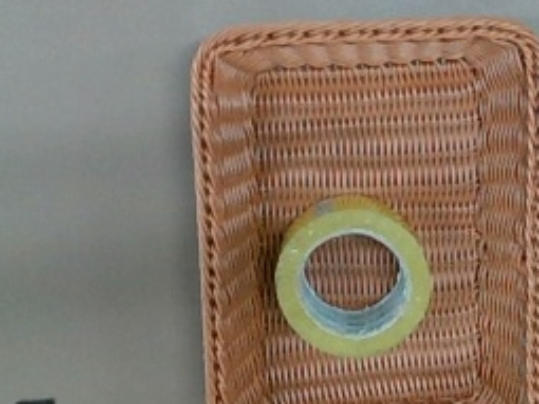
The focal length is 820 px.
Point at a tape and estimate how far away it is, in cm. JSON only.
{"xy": [373, 331], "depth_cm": 59.6}
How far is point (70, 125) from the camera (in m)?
0.614
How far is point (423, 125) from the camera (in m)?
0.614
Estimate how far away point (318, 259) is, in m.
0.626
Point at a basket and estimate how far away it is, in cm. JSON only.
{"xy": [415, 115], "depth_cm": 61.3}
